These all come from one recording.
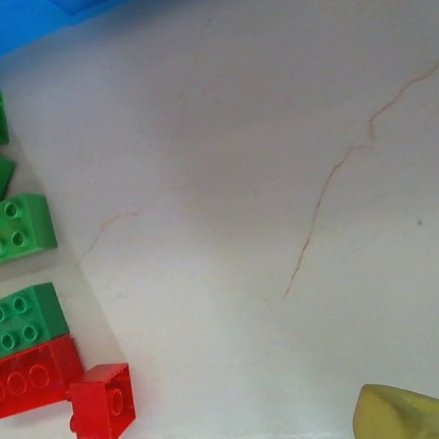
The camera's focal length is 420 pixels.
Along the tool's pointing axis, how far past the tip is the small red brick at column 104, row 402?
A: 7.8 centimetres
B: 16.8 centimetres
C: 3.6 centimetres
A

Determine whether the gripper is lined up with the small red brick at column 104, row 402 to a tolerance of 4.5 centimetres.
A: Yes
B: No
B

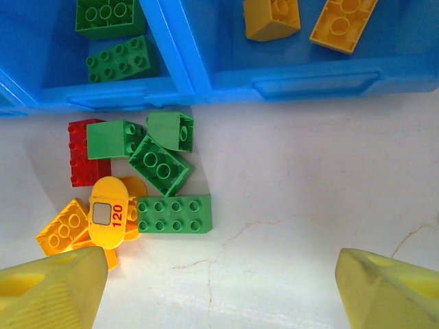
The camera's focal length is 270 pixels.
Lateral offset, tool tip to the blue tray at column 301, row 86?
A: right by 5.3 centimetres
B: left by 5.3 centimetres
A

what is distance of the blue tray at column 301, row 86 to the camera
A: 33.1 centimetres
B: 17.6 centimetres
B

